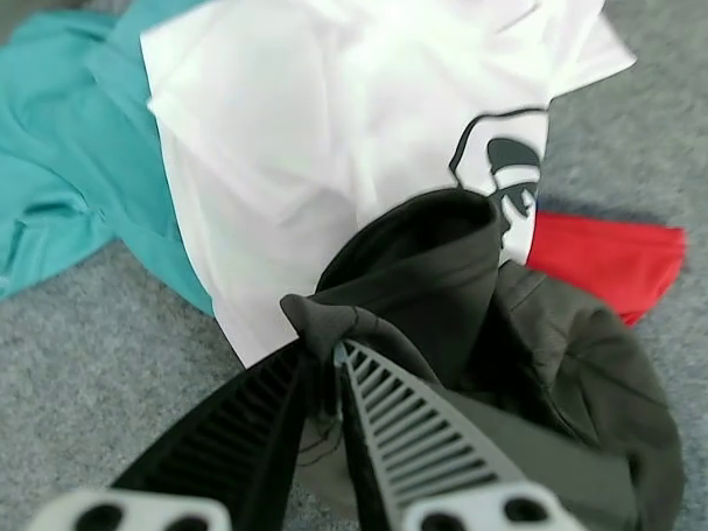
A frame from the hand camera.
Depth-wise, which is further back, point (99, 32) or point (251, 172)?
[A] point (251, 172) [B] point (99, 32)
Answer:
B
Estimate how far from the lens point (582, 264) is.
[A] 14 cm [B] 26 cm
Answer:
B
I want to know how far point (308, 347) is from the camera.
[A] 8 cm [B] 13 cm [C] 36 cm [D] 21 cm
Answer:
B
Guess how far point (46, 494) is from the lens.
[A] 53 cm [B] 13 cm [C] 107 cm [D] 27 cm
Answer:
D
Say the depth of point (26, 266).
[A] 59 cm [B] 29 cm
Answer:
B
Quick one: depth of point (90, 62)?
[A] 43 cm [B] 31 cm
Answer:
B
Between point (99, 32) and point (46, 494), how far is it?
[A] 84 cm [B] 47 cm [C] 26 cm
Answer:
C
